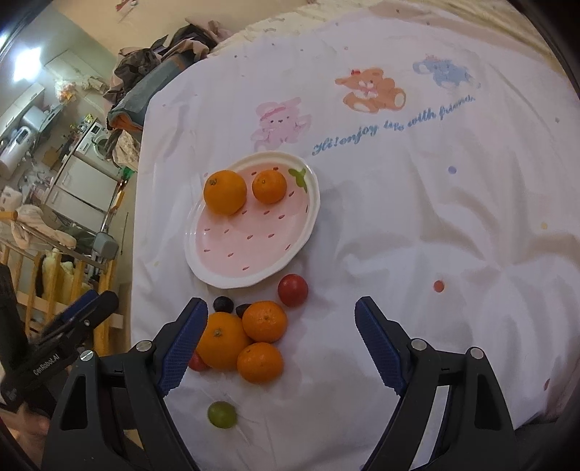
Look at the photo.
What distance separates the green grape seen at x=222, y=414 from the small mandarin seen at x=269, y=186?
(a) 266 mm
(b) 463 mm
(a) 266 mm
Tell me how far into the scene the pink strawberry-pattern plate seen at x=232, y=253 sits, measured from the camera.
(a) 287 mm
(b) 474 mm
(a) 287 mm
Which is closer: the cloth seen at x=435, y=217, the small mandarin seen at x=269, y=186?
(a) the small mandarin
(b) the cloth
(b) the cloth
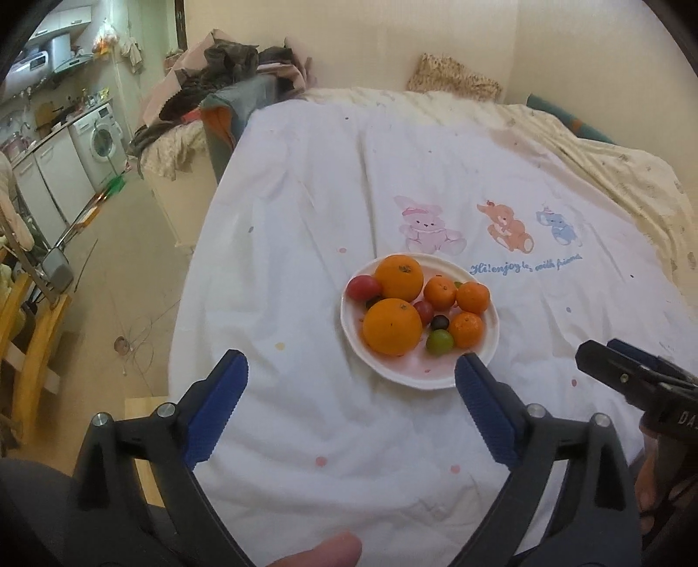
What distance separates the white bedsheet seen at x=305, y=209 from pixel x=473, y=172?
(a) 420 mm
(b) 143 mm
(c) 293 mm
(d) 205 mm
(a) 420 mm
Tell me how far into the scene the white plate seen at x=490, y=344 sits, measured from the camera.
(a) 175 mm
(b) 707 mm
(c) 444 mm
(d) 279 mm
(d) 279 mm
Which is closer: the large orange seen at x=392, y=326, the white bedsheet seen at x=305, y=209?
(a) the large orange
(b) the white bedsheet
(a) the large orange
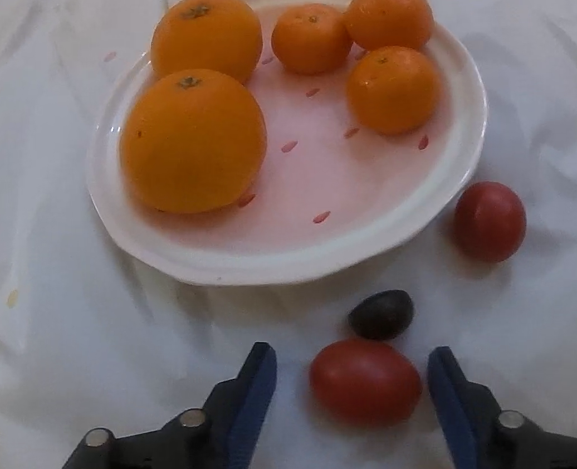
What distance separates pixel x=98, y=126 from the white plate seen at x=404, y=226?
(a) 113 mm
(b) 164 mm
(c) 78 mm
(d) 54 mm
(b) 164 mm
Tell me how far into the scene the white plate seen at x=404, y=226 sits, measured from the camera.
(a) 54 mm
(b) 113 mm
(c) 26 mm
(d) 13 mm
(b) 113 mm
Which is closer: pixel x=149, y=186, the red tomato seen at x=364, y=382?
(a) the red tomato seen at x=364, y=382
(b) pixel x=149, y=186
(a) the red tomato seen at x=364, y=382
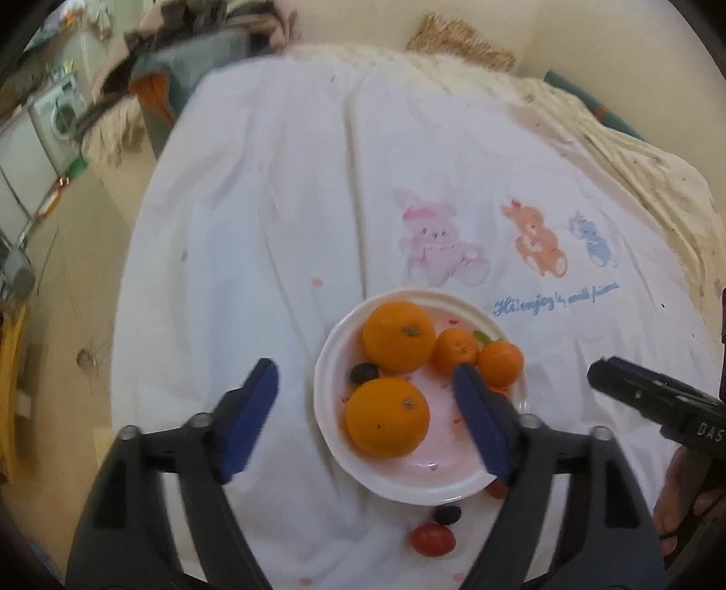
What distance separates pixel x=159, y=391 from the dark grape seen at x=364, y=373?
(a) 178 mm
(b) 104 mm
(a) 178 mm
Tell me how far into the scene pixel x=180, y=164 sits, measured from the camera.
(a) 668 mm
(b) 262 mm
(c) 419 mm
(d) 1067 mm
(b) 262 mm
Which is closer: pixel x=573, y=269, the dark grape seen at x=364, y=373?
(a) pixel x=573, y=269
(b) the dark grape seen at x=364, y=373
(b) the dark grape seen at x=364, y=373
